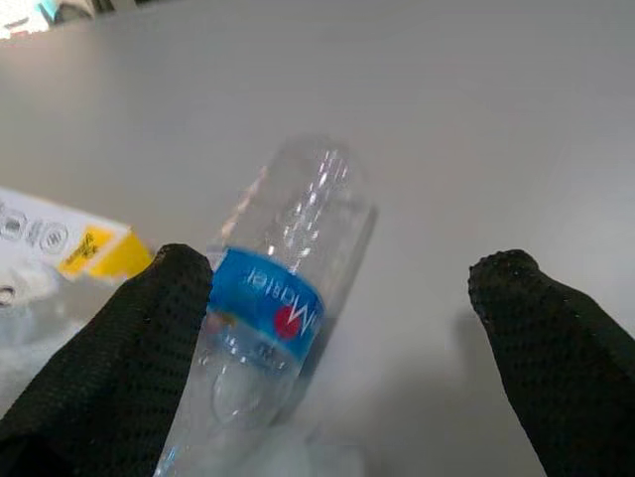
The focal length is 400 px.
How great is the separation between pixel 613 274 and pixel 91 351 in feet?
0.524

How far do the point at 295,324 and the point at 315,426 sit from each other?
3.4cm

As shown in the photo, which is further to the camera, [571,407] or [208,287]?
[208,287]

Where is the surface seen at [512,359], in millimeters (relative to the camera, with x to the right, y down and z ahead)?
(41, 26, 83)

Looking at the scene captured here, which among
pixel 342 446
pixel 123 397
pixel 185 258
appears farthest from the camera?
pixel 342 446

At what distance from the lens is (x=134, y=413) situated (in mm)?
63

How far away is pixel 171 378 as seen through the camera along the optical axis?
0.076m

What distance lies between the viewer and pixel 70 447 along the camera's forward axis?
0.173 ft

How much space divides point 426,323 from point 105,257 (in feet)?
0.447

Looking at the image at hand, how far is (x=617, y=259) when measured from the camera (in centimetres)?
14.3

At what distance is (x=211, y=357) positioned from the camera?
12.9cm

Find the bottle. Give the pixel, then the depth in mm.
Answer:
(283, 318), 128 mm

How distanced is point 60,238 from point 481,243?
18.6 cm

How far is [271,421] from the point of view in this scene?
130mm

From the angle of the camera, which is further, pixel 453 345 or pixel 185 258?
pixel 453 345

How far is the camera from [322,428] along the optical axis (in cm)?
13.0

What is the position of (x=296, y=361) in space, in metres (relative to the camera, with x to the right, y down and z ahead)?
(-0.006, 0.041, 0.131)

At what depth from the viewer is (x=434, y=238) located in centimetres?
16.8
